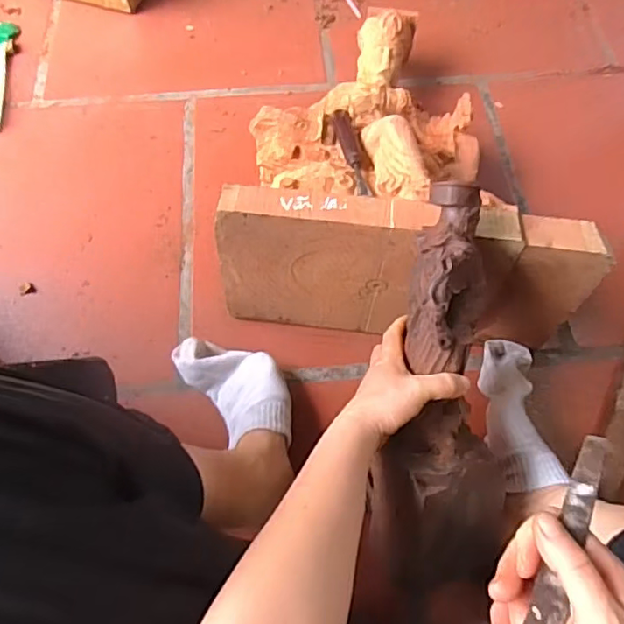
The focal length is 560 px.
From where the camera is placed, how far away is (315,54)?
977 mm

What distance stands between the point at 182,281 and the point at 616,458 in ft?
1.914

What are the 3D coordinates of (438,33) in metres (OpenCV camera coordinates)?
(0.233, -0.511, 0.981)

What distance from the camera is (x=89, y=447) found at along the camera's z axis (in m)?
0.338

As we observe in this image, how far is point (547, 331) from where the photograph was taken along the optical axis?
708mm

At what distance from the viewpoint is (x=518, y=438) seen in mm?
629

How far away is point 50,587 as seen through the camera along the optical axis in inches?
11.81

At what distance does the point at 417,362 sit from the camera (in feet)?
1.742

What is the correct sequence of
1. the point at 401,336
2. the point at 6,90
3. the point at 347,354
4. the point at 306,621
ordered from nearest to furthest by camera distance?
the point at 306,621
the point at 401,336
the point at 347,354
the point at 6,90

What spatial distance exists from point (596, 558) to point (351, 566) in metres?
0.152

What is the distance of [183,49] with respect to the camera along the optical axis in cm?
97.5

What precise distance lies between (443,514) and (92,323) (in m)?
0.513

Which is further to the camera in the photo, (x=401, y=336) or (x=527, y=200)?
(x=527, y=200)

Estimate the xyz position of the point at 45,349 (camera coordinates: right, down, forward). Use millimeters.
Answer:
(-359, 49, 750)

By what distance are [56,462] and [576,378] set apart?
0.654 meters

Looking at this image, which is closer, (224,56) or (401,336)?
(401,336)

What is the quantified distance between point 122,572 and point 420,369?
301mm

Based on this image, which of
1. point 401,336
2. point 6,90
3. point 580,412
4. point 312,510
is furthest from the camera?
point 6,90

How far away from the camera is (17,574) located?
0.289 meters

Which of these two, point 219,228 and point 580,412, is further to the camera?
point 580,412

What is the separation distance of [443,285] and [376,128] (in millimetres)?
301

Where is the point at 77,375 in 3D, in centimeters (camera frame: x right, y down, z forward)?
(-18.2, 4.8, 43.4)

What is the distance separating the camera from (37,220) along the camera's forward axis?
2.718 ft
